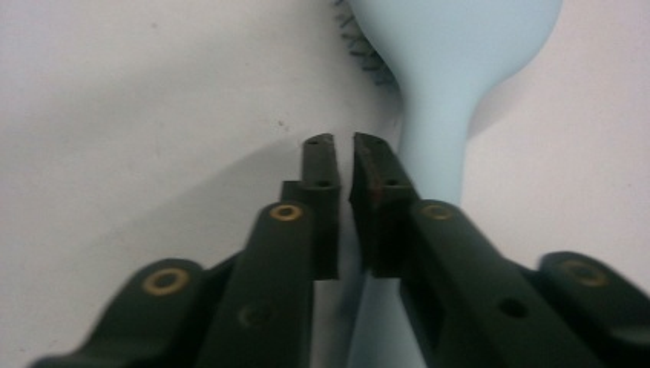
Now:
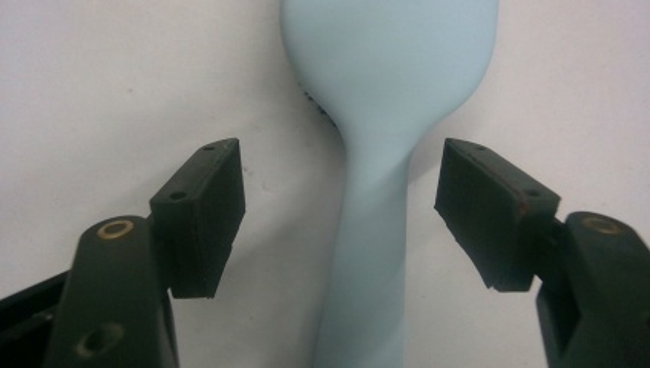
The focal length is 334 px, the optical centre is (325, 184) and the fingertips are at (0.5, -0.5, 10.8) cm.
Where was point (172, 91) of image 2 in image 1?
[202, 30]
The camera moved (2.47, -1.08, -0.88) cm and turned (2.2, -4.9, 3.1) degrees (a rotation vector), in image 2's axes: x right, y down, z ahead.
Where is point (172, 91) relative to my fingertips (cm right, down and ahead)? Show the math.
Same point in image 1: (202, 30)
Lens distortion: small
With the camera's turn undone = (202, 30) rotated by (-2.2, 4.9, -3.1) degrees = (228, 55)
Disparity in x = 228 - 172 = 56 px
Pixels from centre = 228 - 325 = -97 px
Depth = (focal length × move right - pixels from centre × move ahead) / disparity = (334 × 2.47 - (-97) × (-0.88)) / 56 = (824.98 - 85.36) / 56 = 739.62 / 56 = 13.2 cm
Right of the camera = (x - centre x) × depth / focal length = (172 - 325) × 13.2 / 334 = -6.0 cm
Down from the camera = (y - centre y) × depth / focal length = (91 - 184) × 13.2 / 334 = -3.7 cm
From the fingertips = (right, down, depth) - fingertips = (-6.0, -3.7, 13.2) - (0.5, -0.5, 10.8) = (-6.5, -3.2, 2.4) cm
If I closed now, would that point be between the fingertips? no
